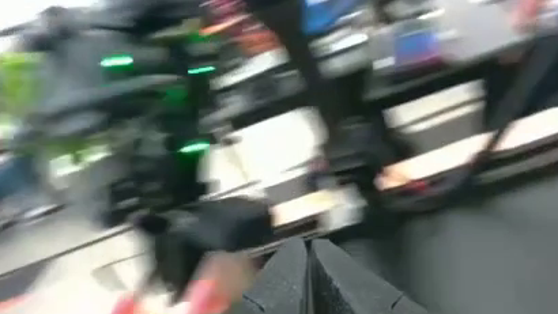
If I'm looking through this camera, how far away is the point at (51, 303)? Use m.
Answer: Approx. 2.854 m.
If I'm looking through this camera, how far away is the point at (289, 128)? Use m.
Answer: Approx. 3.608 m.
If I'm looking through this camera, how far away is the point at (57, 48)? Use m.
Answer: Approx. 0.288 m.
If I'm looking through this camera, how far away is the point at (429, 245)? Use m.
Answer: Approx. 0.609 m.
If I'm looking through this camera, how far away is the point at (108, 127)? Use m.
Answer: Approx. 0.300 m.
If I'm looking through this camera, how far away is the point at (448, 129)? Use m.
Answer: Approx. 2.337 m.
